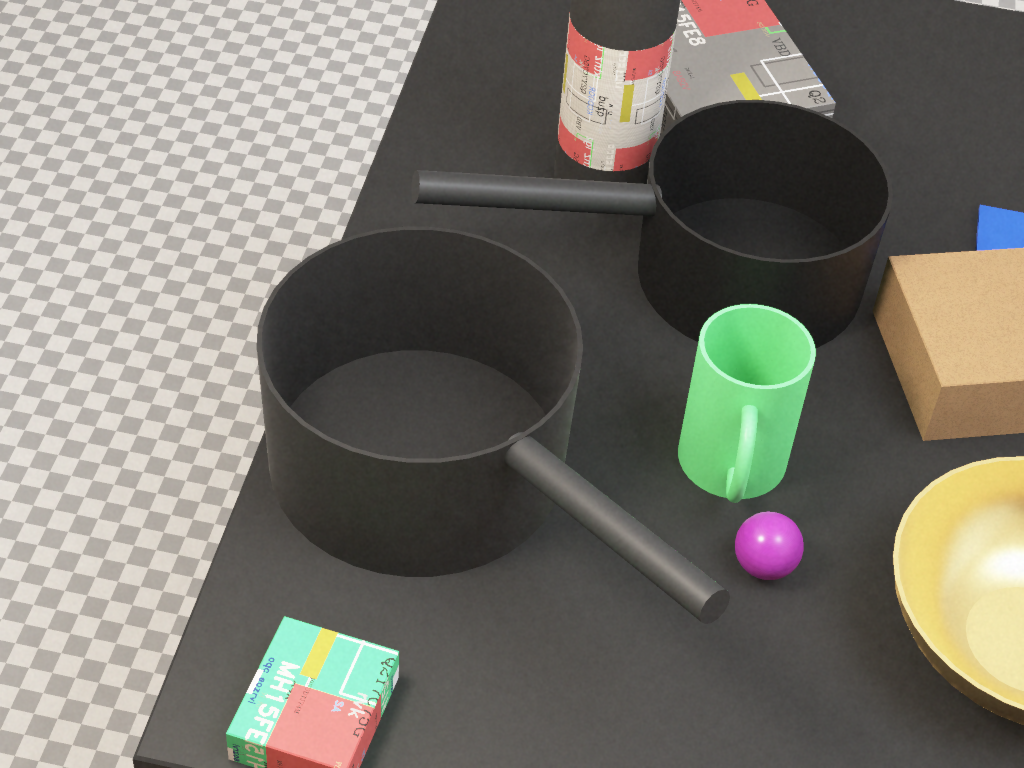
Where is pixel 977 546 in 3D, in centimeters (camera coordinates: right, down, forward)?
(29.6, 10.3, 117.5)

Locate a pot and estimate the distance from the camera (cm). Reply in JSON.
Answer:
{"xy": [435, 388], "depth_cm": 125.5}

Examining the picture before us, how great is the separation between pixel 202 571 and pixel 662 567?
3.647 ft

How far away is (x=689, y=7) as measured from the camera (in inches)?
59.14

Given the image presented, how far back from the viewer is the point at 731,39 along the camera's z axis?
147.7 centimetres

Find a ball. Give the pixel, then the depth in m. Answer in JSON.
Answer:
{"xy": [769, 545], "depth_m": 1.138}

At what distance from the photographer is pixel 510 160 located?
4.673 ft

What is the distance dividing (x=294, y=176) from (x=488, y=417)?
1289 mm

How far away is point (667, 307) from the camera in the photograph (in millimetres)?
1306

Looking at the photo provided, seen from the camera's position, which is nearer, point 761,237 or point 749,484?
point 749,484

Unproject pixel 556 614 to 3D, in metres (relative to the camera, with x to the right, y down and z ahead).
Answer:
(0.027, 0.142, 1.140)

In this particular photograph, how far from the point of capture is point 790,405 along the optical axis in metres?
1.153

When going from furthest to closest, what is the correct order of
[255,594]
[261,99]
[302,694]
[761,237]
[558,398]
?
[261,99] > [761,237] > [558,398] > [255,594] > [302,694]

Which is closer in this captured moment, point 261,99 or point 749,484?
point 749,484

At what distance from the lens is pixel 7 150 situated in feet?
8.090

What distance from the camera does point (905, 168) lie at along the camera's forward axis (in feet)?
4.741

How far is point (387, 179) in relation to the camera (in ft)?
4.597

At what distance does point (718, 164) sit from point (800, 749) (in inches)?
18.78

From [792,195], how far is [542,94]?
22.6cm
